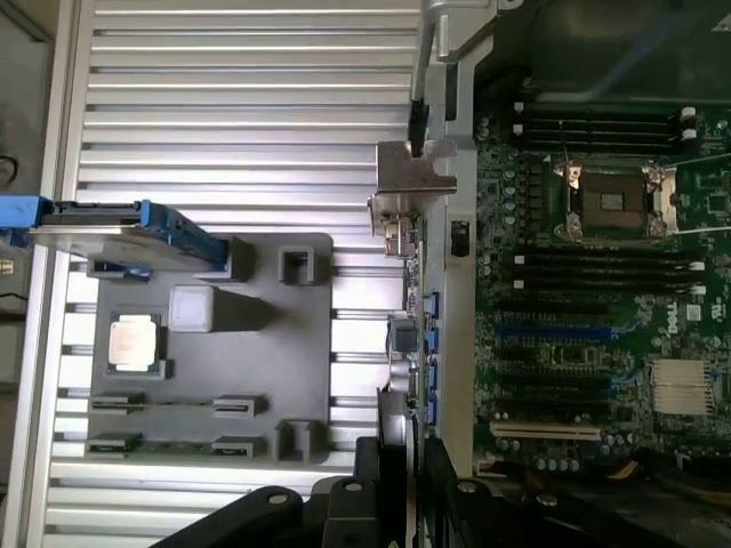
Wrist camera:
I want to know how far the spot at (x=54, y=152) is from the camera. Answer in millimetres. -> 444 millimetres.
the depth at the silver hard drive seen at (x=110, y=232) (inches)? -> 10.8 inches.
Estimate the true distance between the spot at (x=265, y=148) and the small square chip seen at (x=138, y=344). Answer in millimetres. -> 216 millimetres.
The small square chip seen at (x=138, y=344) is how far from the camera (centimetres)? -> 39.8 centimetres.
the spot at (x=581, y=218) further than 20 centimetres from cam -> Yep.
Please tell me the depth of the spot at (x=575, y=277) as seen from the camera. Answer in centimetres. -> 38.6 centimetres.
